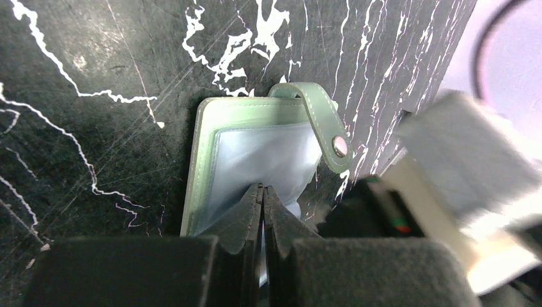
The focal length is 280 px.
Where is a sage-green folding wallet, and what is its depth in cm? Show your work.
Position in the image: (264, 137)
Edges: (189, 170), (342, 123)
Size in the image = sqrt((342 - 189)**2 + (170 - 123)**2) = 160 px
Physical size ~ 6.9 cm
Distance from the camera = focal length * physical size / size in the image = 280 * 6.9 / 160 = 12.1 cm
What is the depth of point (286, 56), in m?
0.124
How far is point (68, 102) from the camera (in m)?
0.067
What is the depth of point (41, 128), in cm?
6.5
